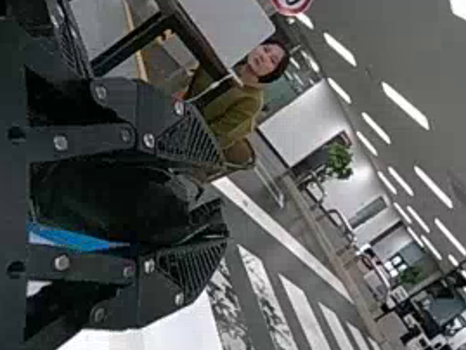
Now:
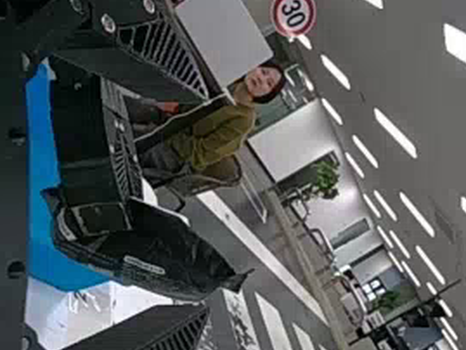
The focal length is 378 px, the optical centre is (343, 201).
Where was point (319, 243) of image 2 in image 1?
[338, 224]
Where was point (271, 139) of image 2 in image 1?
[281, 124]
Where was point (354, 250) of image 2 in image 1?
[373, 228]
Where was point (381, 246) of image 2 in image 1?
[400, 222]
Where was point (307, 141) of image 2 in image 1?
[317, 123]
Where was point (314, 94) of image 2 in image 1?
[320, 75]
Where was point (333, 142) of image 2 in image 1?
[343, 122]
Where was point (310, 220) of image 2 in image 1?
[327, 202]
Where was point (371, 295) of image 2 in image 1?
[393, 271]
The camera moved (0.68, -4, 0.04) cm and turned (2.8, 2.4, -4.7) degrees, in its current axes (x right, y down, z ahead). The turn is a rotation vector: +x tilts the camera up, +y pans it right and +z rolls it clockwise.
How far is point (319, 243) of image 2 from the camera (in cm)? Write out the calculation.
Match in image 1: (338, 224)
Lens distortion: small
Without the rotation = (338, 224) rotated by (-2.8, -2.4, 4.7) degrees = (319, 242)
Shift in y = 242 − 243 = -1 px, too small to triangulate
Estimated depth ≈ 797.9 cm
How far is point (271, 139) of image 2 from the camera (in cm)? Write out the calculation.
Match in image 1: (281, 124)
Lens distortion: small
Without the rotation = (281, 124) rotated by (-2.8, -2.4, 4.7) degrees = (271, 137)
Shift in y = 137 − 139 = -2 px, too small to triangulate
Estimated depth ≈ 746.5 cm
